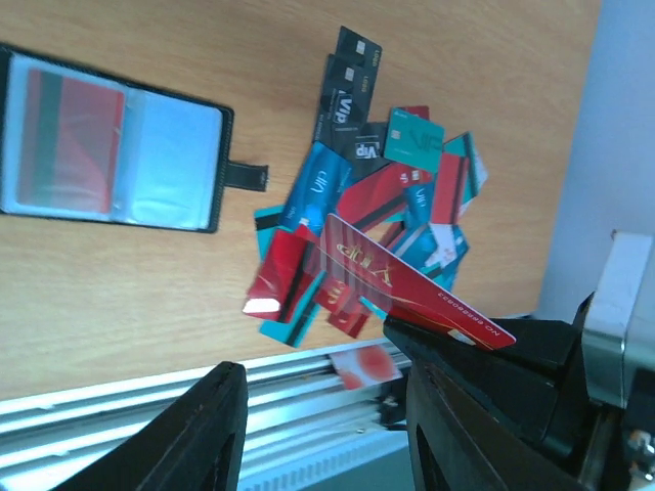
Prompt: In the wrist camera image, what side-to-side and up-down translation aligns the tool tip with the card holder at (100, 147)?
1: right 15.7 cm, up 1.1 cm
2: left 15.7 cm, up 1.1 cm
Response: 2

Prompt: How far is the fingertip position from the red credit card at (379, 276)?
1: 7.8 cm
2: 4.9 cm
Response: 1

Prompt: how far ahead of the gripper tips is the card holder at (100, 147) along its axis
1: 1.9 cm
2: 9.1 cm
3: 4.2 cm
4: 20.0 cm
Response: 4

